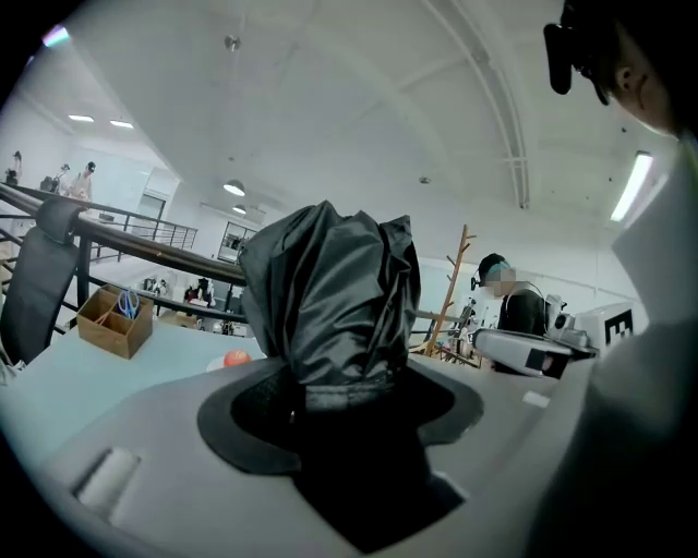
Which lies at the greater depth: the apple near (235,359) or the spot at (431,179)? the spot at (431,179)
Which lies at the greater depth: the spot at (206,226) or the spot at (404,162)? the spot at (206,226)
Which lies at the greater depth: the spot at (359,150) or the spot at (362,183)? the spot at (362,183)
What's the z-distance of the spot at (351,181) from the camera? 12.5ft
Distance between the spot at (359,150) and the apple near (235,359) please 12.0ft
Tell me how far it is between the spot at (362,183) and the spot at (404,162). 4.1ft
